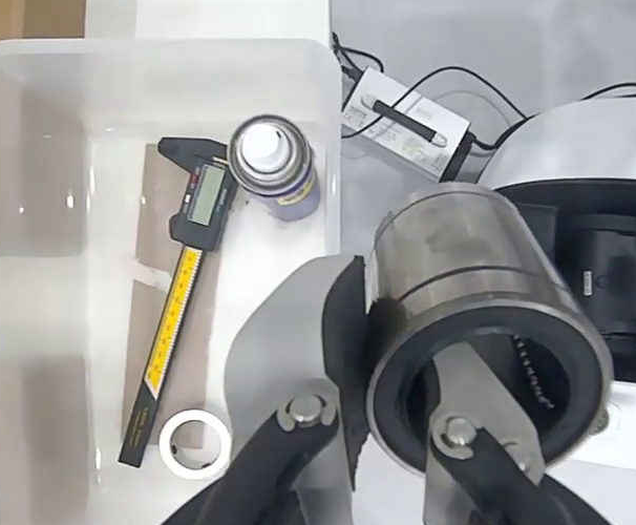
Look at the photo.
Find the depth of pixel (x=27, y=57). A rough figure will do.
roughly 0.30 metres
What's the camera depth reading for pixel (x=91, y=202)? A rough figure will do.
roughly 0.39 metres
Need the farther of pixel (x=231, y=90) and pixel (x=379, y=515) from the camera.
pixel (x=379, y=515)
